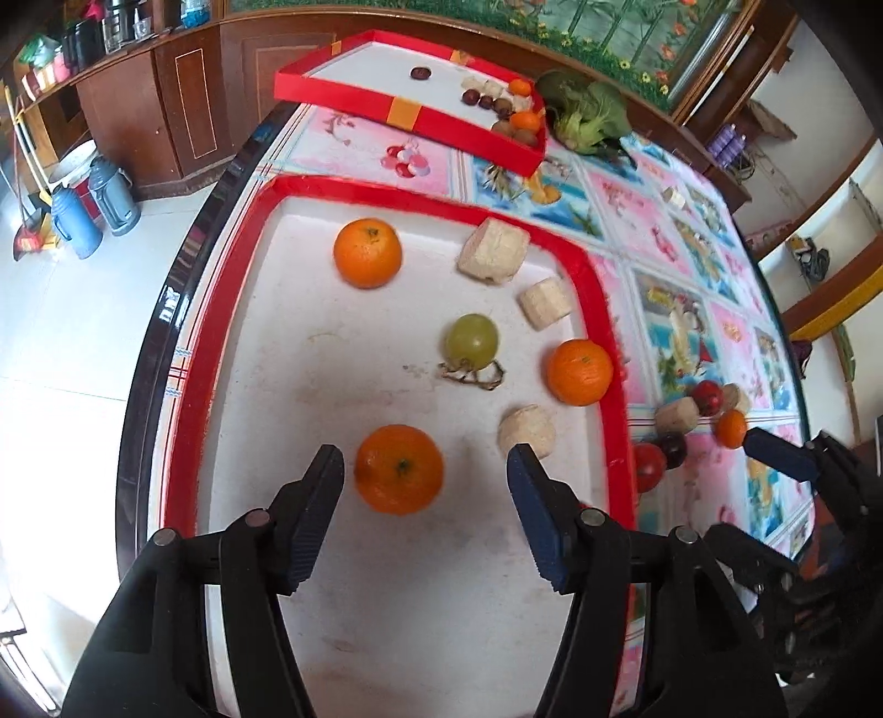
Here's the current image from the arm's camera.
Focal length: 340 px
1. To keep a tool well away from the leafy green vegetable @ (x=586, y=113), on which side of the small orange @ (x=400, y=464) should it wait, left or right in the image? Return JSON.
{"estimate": "left"}
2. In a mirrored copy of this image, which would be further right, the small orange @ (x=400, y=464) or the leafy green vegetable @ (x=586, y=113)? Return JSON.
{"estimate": "the small orange"}
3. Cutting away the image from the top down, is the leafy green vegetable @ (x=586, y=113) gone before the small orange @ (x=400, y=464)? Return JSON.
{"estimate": "yes"}
